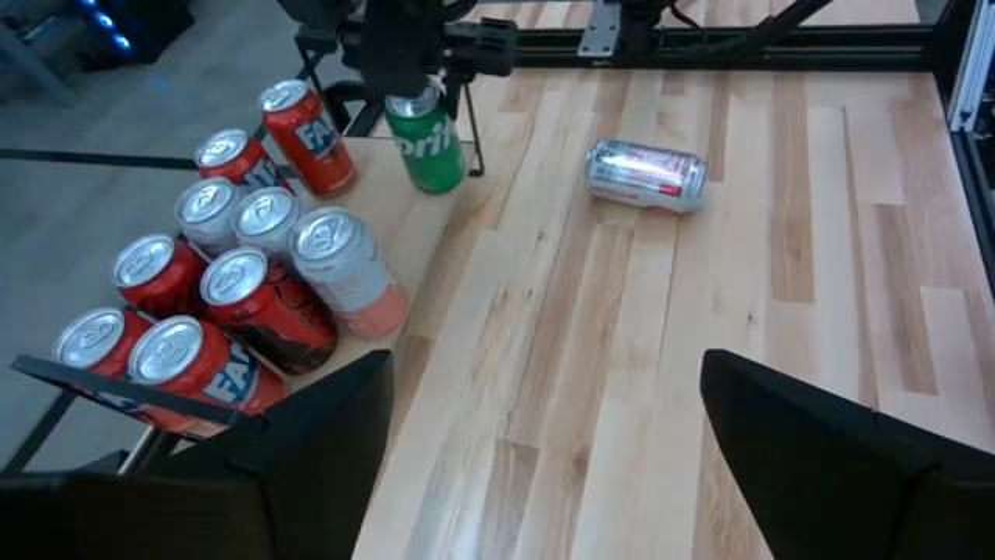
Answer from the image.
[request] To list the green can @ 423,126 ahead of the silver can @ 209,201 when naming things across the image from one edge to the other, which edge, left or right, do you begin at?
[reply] right
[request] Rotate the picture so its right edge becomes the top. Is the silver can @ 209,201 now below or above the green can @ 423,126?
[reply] below
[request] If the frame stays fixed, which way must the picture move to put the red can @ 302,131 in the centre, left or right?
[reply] right
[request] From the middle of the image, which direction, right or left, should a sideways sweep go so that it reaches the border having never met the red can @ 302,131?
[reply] right
